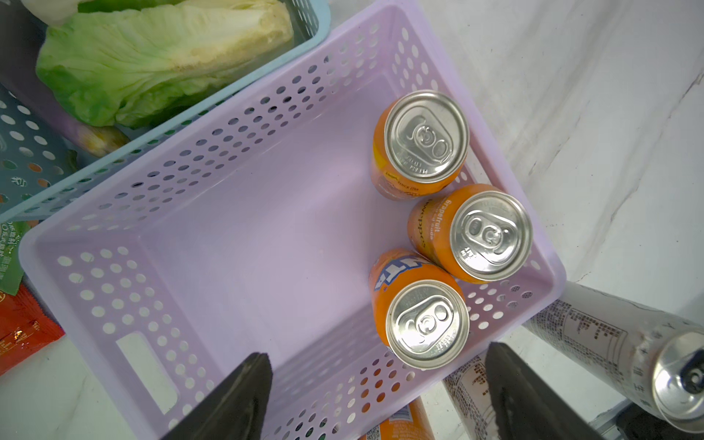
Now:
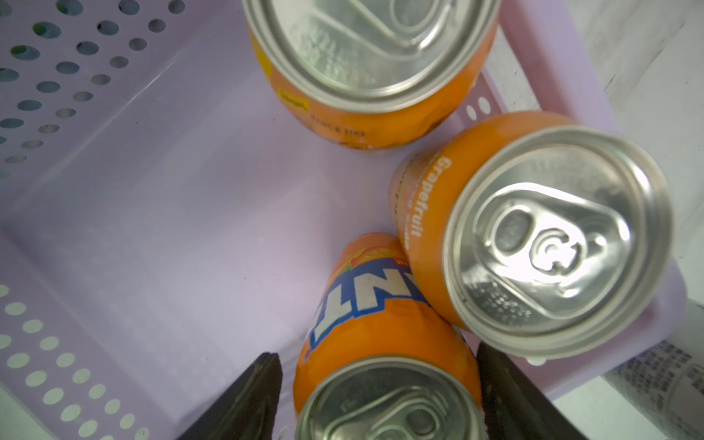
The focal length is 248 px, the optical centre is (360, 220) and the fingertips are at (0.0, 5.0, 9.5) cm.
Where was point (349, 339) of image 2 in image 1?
[404, 275]
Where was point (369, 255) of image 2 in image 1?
[402, 254]
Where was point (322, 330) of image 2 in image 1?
[391, 278]
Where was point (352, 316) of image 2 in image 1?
[407, 269]
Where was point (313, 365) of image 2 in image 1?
[390, 290]
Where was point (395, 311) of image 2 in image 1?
[426, 266]
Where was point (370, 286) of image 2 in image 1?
[407, 260]
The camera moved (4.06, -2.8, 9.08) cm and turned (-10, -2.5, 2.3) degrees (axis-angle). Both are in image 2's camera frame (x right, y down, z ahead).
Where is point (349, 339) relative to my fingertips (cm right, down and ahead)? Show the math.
In image 1: (404, 275)
Lens distortion: small
With the camera's turn undone = (404, 275) rotated by (10, 2.5, -2.3) degrees = (415, 229)
Disparity in y = 229 − 339 = -110 px
Pixels from centre = 229 − 220 = 9 px
Depth = (focal length × move down − pixels from centre × move ahead) ÷ disparity = (248 × (-2.8) − 9 × 9.08) ÷ (-110) = (-694.4 − 81.72) ÷ (-110) = -776.12 ÷ (-110) = 7.1 cm
Right of the camera ≈ -0.3 cm
Down from the camera ≈ 3.2 cm
From the fingertips = (right, down, depth) − fingertips = (-0.3, 3.2, 7.1) − (0.0, 5.0, 9.5) = (-0.3, -1.8, -2.4) cm
Would the fingertips close on that exact spot? no
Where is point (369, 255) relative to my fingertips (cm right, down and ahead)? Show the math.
In image 1: (402, 254)
Lens distortion: small
With the camera's turn undone = (402, 254) rotated by (10, 2.5, -2.3) degrees = (413, 209)
Disparity in y = 209 − 255 = -46 px
Pixels from centre = 209 − 220 = -11 px
Depth = (focal length × move down − pixels from centre × move ahead) ÷ disparity = (248 × (-2.8) − (-11) × 9.08) ÷ (-46) = (-694.4 − (-99.88)) ÷ (-46) = -594.52 ÷ (-46) = 12.9 cm
Right of the camera = (x − centre x) × depth ÷ focal length = (369 − 360) × 12.9 ÷ 248 = 0.5 cm
Down from the camera = (y − centre y) × depth ÷ focal length = (255 − 220) × 12.9 ÷ 248 = 1.8 cm
From the fingertips = (right, down, depth) − fingertips = (0.5, 1.8, 12.9) − (0.0, 5.0, 9.5) = (0.5, -3.2, 3.4) cm
Would the fingertips close on that exact spot? no
